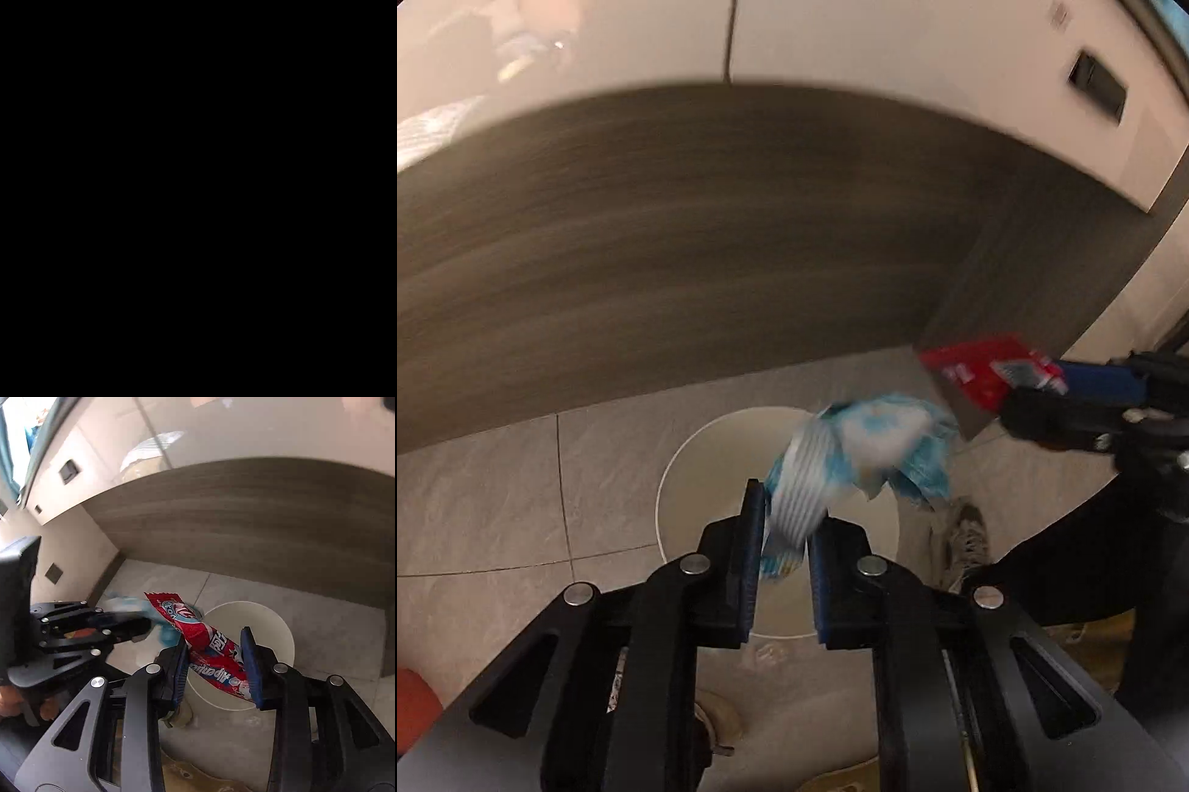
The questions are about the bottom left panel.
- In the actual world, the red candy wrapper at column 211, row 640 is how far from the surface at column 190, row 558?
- about 73.4 centimetres
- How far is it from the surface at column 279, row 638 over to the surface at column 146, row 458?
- about 44.0 centimetres
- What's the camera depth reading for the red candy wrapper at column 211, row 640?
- about 11.0 centimetres
